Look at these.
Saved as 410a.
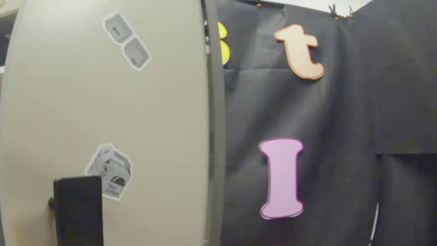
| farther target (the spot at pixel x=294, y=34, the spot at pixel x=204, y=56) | the spot at pixel x=294, y=34 |
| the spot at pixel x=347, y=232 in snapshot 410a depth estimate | 82cm |
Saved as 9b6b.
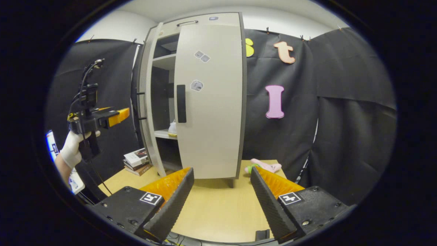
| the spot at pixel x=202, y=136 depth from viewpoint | 46cm |
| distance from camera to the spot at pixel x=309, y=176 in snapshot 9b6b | 81cm |
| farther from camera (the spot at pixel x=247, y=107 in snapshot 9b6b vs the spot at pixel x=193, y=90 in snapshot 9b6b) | the spot at pixel x=247, y=107 in snapshot 9b6b |
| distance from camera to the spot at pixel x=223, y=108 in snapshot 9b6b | 43cm |
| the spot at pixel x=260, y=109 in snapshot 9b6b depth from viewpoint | 93cm |
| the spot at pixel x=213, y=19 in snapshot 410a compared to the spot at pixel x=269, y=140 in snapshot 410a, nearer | the spot at pixel x=213, y=19 in snapshot 410a |
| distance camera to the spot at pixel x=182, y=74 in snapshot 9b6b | 38cm |
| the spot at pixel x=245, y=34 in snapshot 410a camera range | 97cm |
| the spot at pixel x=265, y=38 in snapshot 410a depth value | 96cm |
